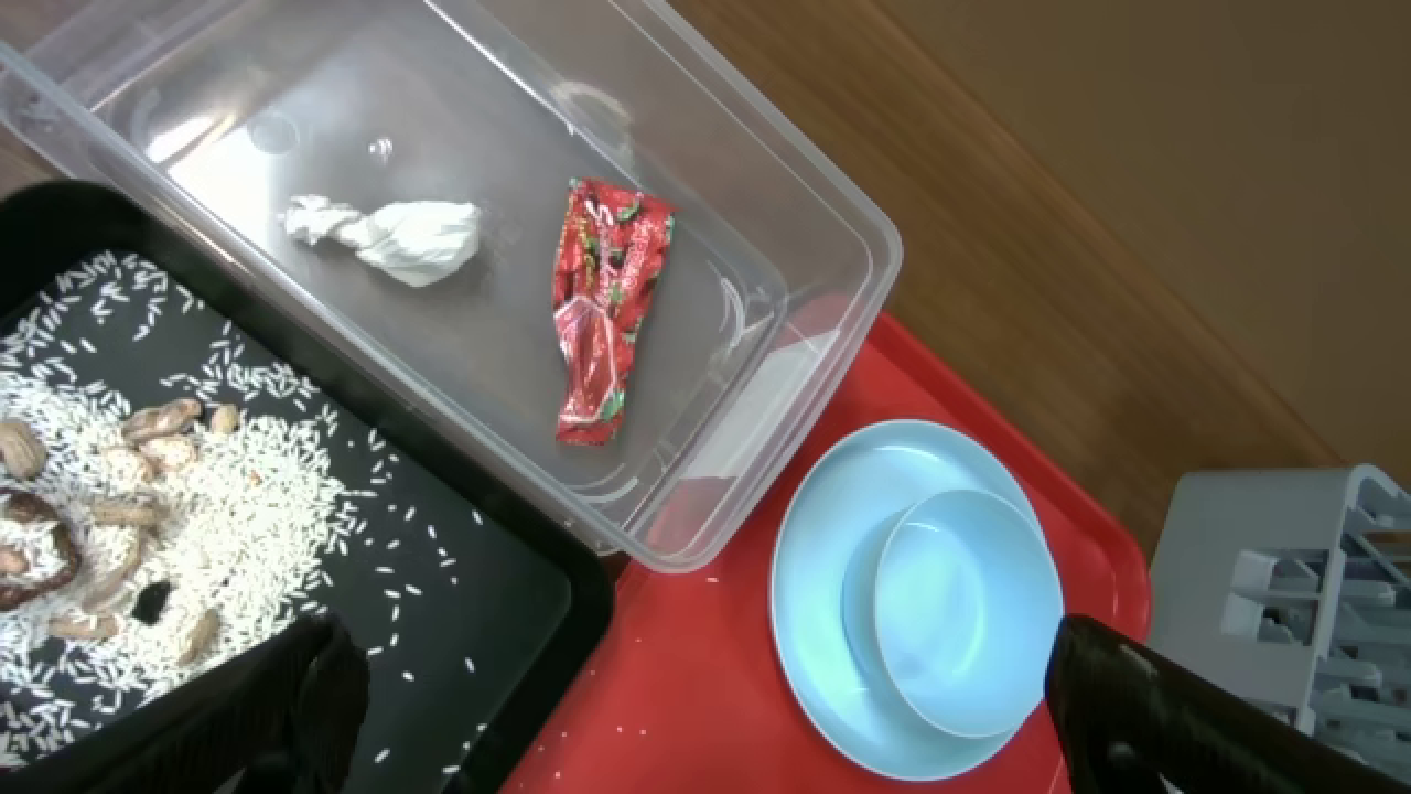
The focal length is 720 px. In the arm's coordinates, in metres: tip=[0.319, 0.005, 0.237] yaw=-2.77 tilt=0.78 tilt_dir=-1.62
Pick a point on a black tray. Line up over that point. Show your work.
Black tray: pixel (519, 585)
Going straight down, the gripper lands at: (496, 596)
Error right in the picture ≈ 0.009 m
Error up in the picture ≈ 0.005 m
Picture right, in the arm's axes = (cos(yaw), sin(yaw)) = (cos(-2.77), sin(-2.77)) = (-0.932, -0.363)
Picture up, in the arm's axes = (-sin(yaw), cos(yaw)) = (0.363, -0.932)
Move = error right * picture right + error up * picture up = 0.009 * (-0.932, -0.363) + 0.005 * (0.363, -0.932) = (-0.007, -0.008) m
Goal = tip + move = (0.319, 0.005) + (-0.007, -0.008) = (0.312, -0.003) m
Length of the move = sqrt((-0.007)^2 + (-0.008)^2) = 0.011 m
Lined up already (within 0.02 m)? 0.011 < 0.02, so yes
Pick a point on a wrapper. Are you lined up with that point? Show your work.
Wrapper: pixel (600, 307)
Going straight down, the gripper lands at: (496, 596)
Error right in the picture ≈ 0.037 m
Error up in the picture ≈ 0.136 m
Picture right, in the arm's axes = (cos(yaw), sin(yaw)) = (cos(-2.77), sin(-2.77)) = (-0.932, -0.363)
Picture up, in the arm's axes = (-sin(yaw), cos(yaw)) = (0.363, -0.932)
Move = error right * picture right + error up * picture up = 0.037 * (-0.932, -0.363) + 0.136 * (0.363, -0.932) = (0.015, -0.140) m
Goal = tip + move = (0.319, 0.005) + (0.015, -0.140) = (0.334, -0.135) m
Length of the move = sqrt(0.015^2 + (-0.140)^2) = 0.141 m
Lined up (within 0.02 m)? 0.141 >= 0.02, so no
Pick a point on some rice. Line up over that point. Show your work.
Rice: pixel (223, 495)
Going straight down, the gripper lands at: (496, 596)
Error right in the picture ≈ -0.109 m
Error up in the picture ≈ 0.039 m
Picture right, in the arm's axes = (cos(yaw), sin(yaw)) = (cos(-2.77), sin(-2.77)) = (-0.932, -0.363)
Picture up, in the arm's axes = (-sin(yaw), cos(yaw)) = (0.363, -0.932)
Move = error right * picture right + error up * picture up = -0.109 * (-0.932, -0.363) + 0.039 * (0.363, -0.932) = (0.116, 0.003) m
Goal = tip + move = (0.319, 0.005) + (0.116, 0.003) = (0.435, 0.008) m
Length of the move = sqrt(0.116^2 + 0.003^2) = 0.116 m
Lined up already (within 0.02 m)? 0.116 >= 0.02, so no
